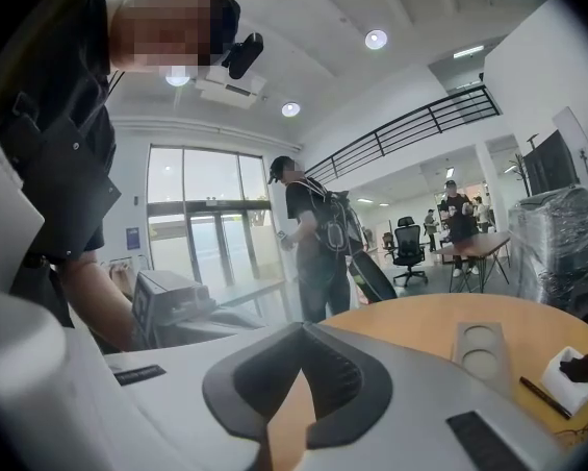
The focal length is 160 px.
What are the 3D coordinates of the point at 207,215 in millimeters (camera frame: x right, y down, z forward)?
(-2348, -561, 4012)

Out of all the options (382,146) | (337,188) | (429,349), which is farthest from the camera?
(337,188)

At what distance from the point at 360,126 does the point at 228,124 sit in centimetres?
393.2

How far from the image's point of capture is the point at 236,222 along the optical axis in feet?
14.924

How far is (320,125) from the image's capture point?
193.44 inches

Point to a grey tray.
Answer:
[480, 356]

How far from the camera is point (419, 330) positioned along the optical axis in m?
0.387

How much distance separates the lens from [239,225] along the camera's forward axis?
4.594m

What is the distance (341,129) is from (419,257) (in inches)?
169.99

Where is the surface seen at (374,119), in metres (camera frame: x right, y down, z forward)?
(2.171, -3.265, 3.515)

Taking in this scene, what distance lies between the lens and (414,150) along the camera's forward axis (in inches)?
112.90

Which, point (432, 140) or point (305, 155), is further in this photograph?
point (305, 155)

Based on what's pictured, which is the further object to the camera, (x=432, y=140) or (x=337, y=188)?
(x=337, y=188)

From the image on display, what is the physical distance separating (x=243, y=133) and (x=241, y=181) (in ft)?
4.936

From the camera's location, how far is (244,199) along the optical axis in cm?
480.1

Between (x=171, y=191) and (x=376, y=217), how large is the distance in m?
8.780

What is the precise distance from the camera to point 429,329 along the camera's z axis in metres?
0.370

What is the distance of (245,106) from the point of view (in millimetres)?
3664
